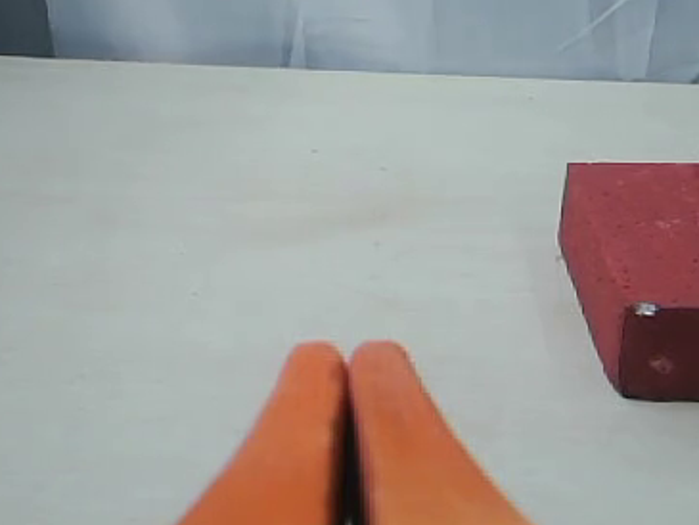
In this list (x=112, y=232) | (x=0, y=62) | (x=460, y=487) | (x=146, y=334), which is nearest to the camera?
(x=460, y=487)

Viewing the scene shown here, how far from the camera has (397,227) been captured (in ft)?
1.668

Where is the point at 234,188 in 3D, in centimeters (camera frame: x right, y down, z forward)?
(-6.6, -4.2, 54.2)

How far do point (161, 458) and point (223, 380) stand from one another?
0.048 m

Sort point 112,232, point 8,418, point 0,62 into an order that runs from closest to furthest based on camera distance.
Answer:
point 8,418, point 112,232, point 0,62

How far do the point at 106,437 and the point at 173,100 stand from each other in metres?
0.318

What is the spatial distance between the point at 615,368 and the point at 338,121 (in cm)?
28.5

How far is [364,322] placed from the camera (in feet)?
1.444

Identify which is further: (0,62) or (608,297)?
(0,62)

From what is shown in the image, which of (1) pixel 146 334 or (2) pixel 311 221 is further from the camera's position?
(2) pixel 311 221

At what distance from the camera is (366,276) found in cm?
47.0

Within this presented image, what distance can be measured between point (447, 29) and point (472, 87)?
0.216 feet

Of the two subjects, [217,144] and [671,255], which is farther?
[217,144]

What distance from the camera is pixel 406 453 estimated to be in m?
0.090

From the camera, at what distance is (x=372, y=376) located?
107 mm

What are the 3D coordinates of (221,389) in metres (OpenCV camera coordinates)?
(-0.054, 0.053, 0.403)

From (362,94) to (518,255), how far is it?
21.4 centimetres

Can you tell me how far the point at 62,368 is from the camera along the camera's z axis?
412 mm

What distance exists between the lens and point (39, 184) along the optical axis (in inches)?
21.39

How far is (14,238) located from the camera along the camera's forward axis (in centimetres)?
49.5

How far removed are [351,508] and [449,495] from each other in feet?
0.076

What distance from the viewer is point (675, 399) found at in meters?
0.400

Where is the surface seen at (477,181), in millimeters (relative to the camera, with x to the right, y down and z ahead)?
(75, -48, 551)
